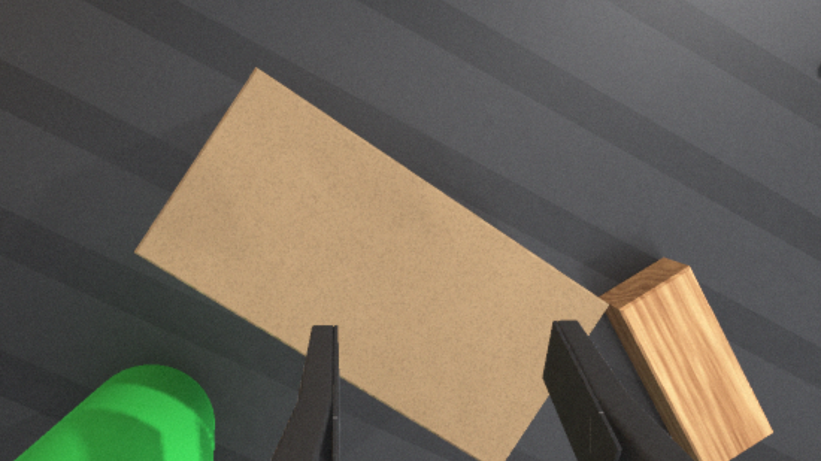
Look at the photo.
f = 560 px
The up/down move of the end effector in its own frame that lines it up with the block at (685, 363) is 7.6 centimeters down.
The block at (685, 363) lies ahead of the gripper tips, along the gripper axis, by 7.1 centimeters.
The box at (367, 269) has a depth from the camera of 16.6 centimeters.
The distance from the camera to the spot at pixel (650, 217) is 24.6 centimeters.
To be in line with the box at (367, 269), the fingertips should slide 1.7 centimeters to the left.
